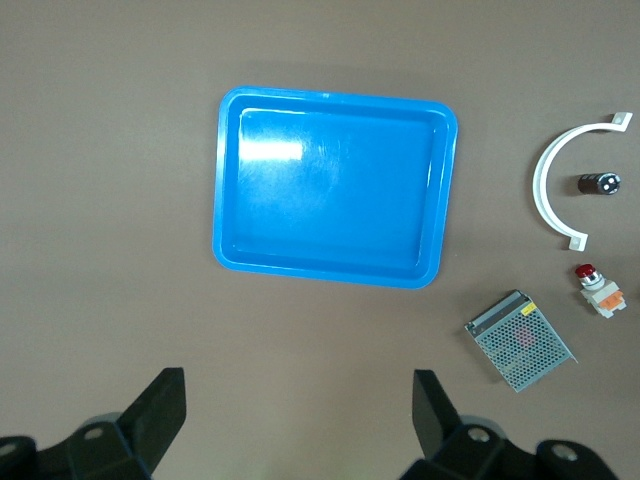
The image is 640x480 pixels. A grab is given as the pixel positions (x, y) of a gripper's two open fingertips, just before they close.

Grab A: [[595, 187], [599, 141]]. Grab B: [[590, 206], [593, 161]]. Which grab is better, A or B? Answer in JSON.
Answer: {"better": "B", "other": "finger_hits_object"}

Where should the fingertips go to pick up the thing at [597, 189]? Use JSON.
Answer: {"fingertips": [[592, 201], [596, 166]]}

